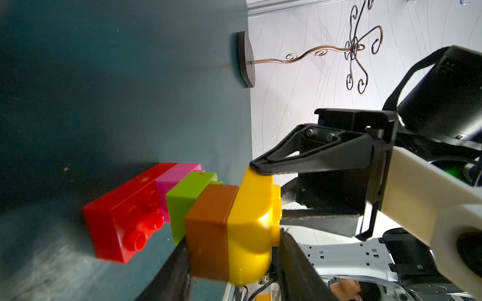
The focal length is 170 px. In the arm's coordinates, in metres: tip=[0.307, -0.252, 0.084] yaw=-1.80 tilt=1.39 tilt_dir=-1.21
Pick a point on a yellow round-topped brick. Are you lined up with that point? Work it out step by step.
Yellow round-topped brick: at (250, 235)
Where the gripper would land if it went straight down: (160, 234)
Offset right in the picture ≈ -0.027 m (as if seen from straight overhead; perspective puts the point's pixel right of the landing spot)
Offset up in the picture ≈ 0.013 m
Picture right, in the arm's axes = (cos(yaw), sin(yaw)) = (cos(-1.80), sin(-1.80)) = (-0.227, -0.974)
Picture up, in the arm's axes = (-sin(yaw), cos(yaw)) = (0.974, -0.227)
Move = offset right · picture right + offset up · picture up = -0.027 · (-0.227, -0.974) + 0.013 · (0.974, -0.227) = (0.019, 0.023) m
Target = tip + move = (0.307, -0.252) + (0.019, 0.023) = (0.326, -0.229) m
Distance to move = √(0.019² + 0.023²) = 0.030 m
Lined up (within 0.02 m)? 0.030 ≥ 0.02, so no
